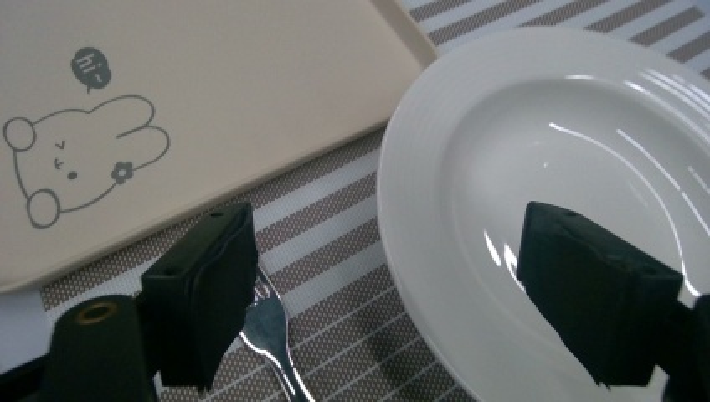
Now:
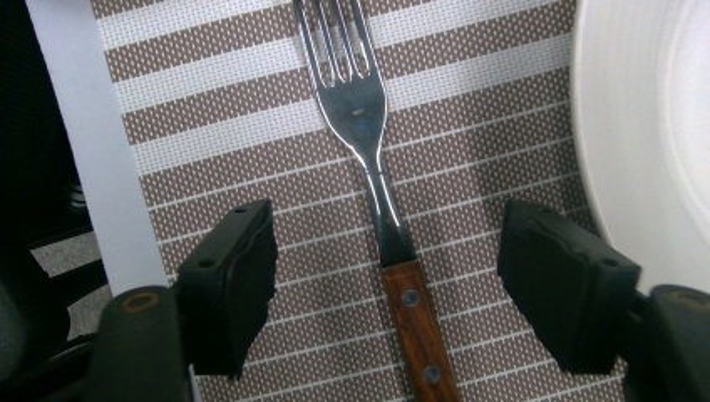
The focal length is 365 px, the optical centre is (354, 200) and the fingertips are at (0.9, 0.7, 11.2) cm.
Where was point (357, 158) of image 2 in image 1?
[272, 361]
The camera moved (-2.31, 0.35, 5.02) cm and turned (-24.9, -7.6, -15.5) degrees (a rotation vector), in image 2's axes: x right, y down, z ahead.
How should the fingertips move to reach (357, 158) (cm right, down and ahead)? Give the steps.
In image 1: (272, 361)
Lens distortion: small
Without the rotation = (272, 361) rotated by (24.9, 7.6, 15.5) degrees = (310, 175)
Disparity in x = 310 - 357 = -47 px
Pixels from centre = 310 - 354 = -44 px
Depth = (focal length * move right - pixels from centre * move ahead) / disparity = (365 * (-2.31) - (-44) * 5.02) / (-47) = (-843.15 - (-220.88)) / (-47) = -622.27 / (-47) = 13.2 cm
Right of the camera = (x - centre x) * depth / focal length = (357 - 354) * 13.2 / 365 = 0.1 cm
Down from the camera = (y - centre y) * depth / focal length = (158 - 200) * 13.2 / 365 = -1.5 cm
From the fingertips = (right, down, depth) - fingertips = (0.1, -1.5, 13.2) - (0.9, 0.7, 11.2) = (-0.8, -2.2, 2.0) cm
Is that point where the fingertips would close? no
